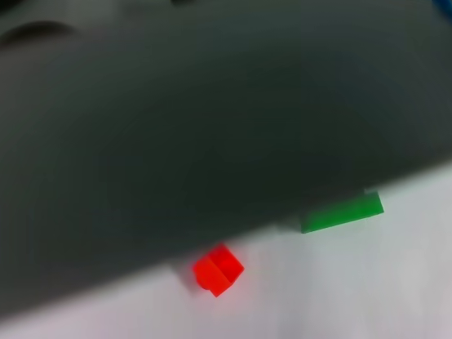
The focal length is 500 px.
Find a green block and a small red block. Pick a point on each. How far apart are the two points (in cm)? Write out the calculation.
Green block: at (365, 206), depth ≈ 20.4 cm
Small red block: at (219, 269), depth ≈ 19.4 cm
Gap across the image ≈ 6.4 cm
Depth gap = 20.4 − 19.4 = 1.0 cm
Distance = √(gap across the image² + depth gap²) = √(6.4² + 1.0²) = 6.5 cm
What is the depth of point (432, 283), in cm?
21.5
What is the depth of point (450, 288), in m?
0.215
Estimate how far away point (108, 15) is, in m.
0.219
